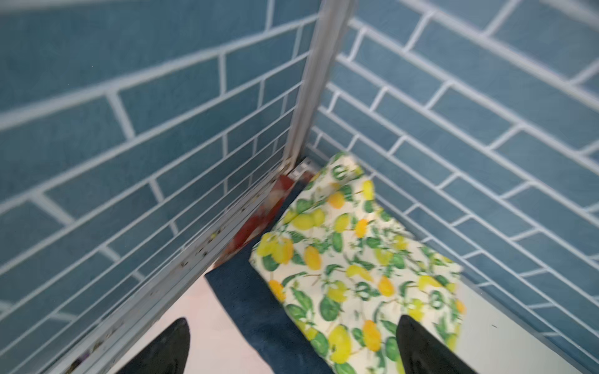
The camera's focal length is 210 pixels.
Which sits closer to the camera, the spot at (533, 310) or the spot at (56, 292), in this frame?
spot at (56, 292)
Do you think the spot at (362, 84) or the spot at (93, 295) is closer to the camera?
spot at (93, 295)
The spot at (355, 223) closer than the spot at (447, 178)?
yes
